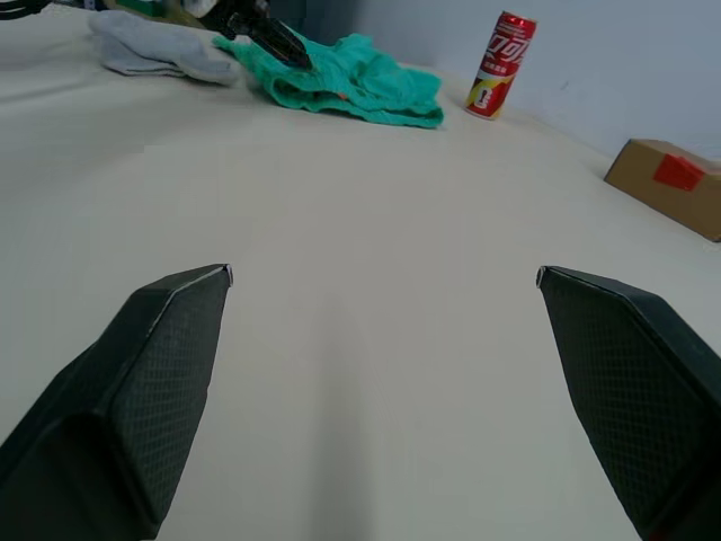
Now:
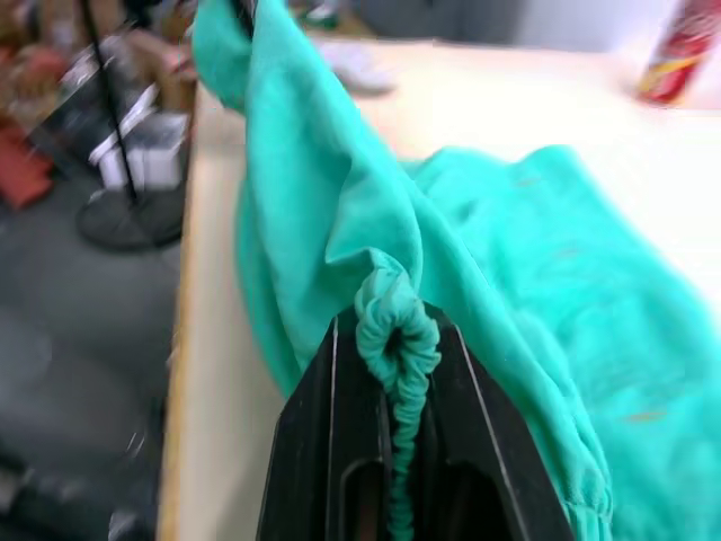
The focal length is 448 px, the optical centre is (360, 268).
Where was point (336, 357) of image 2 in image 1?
on the gripper
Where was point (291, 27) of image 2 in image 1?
out of view
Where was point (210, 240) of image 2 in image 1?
out of view
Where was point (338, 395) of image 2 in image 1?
on the gripper
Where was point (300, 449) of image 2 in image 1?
on the gripper
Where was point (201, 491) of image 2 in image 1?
out of view
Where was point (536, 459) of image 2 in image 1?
on the gripper
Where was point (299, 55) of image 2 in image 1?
out of view
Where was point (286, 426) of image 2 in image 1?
on the gripper
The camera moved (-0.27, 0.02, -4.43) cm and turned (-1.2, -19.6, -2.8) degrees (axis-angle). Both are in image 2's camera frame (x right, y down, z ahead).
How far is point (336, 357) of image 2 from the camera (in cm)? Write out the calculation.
In image 1: it moves with the camera, so can't triangulate
Depth ≈ 6.9 cm
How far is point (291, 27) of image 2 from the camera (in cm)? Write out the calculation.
In image 1: out of view, so can't triangulate
Depth ≈ 18.5 cm
